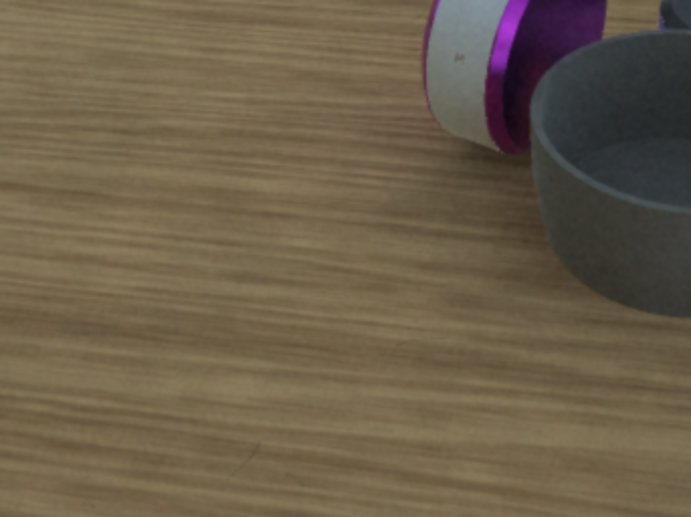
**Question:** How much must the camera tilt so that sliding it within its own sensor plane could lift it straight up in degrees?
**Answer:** 42 deg

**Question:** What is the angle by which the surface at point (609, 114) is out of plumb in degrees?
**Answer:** 9 deg

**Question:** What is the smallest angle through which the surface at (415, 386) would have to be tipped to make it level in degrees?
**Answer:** 0 deg

